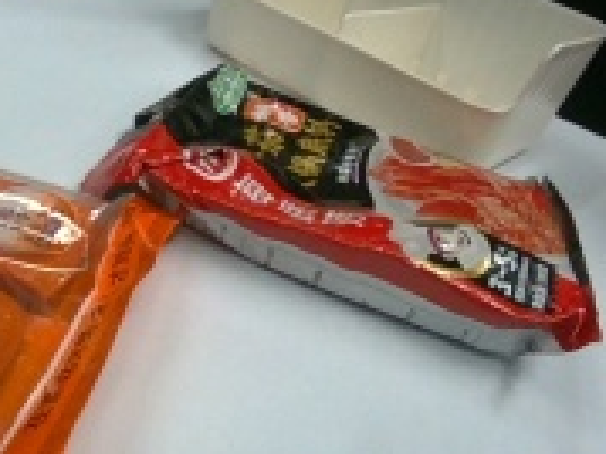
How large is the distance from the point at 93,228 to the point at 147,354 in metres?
0.050

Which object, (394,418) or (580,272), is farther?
(580,272)

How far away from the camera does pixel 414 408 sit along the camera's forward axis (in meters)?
0.272

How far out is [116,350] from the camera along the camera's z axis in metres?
0.247

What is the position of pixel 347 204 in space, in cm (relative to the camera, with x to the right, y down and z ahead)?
(1.8, -1.0, 33.2)

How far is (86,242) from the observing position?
0.836 ft

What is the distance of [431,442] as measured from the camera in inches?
10.29

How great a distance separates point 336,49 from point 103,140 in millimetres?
157

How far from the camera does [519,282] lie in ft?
0.981

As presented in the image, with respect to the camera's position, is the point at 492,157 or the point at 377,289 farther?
the point at 492,157

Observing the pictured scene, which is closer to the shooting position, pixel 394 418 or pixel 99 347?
pixel 99 347

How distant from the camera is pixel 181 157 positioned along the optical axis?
12.00 inches

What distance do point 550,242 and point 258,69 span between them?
235 millimetres

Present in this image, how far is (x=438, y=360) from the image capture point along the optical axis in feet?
0.981

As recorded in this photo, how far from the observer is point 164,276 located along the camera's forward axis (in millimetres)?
288

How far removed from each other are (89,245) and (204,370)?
6.0 cm

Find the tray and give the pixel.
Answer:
(523, 72)

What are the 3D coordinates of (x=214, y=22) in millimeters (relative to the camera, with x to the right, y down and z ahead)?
(-61, -140, 494)
